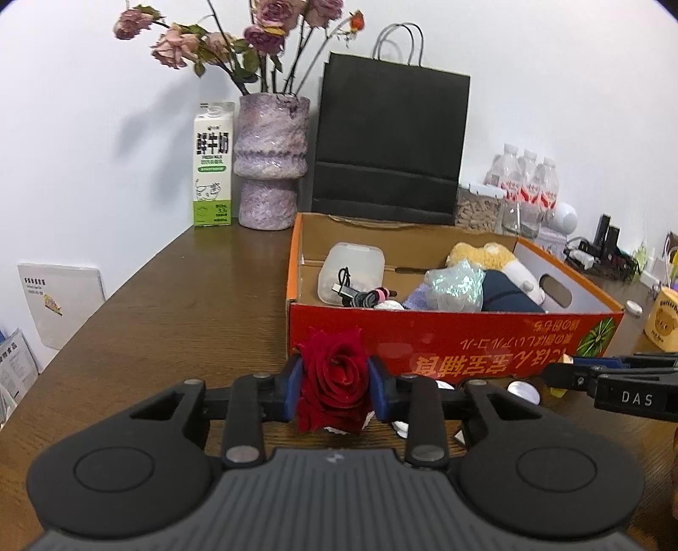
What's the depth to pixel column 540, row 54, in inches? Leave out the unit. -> 19.3
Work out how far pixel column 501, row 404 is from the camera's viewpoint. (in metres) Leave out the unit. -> 0.082
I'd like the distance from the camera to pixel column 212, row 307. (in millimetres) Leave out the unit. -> 309
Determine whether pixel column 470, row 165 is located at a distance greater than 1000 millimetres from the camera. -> no
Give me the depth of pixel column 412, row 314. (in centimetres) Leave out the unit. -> 19.2
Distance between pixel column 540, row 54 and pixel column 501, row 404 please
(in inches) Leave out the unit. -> 33.2
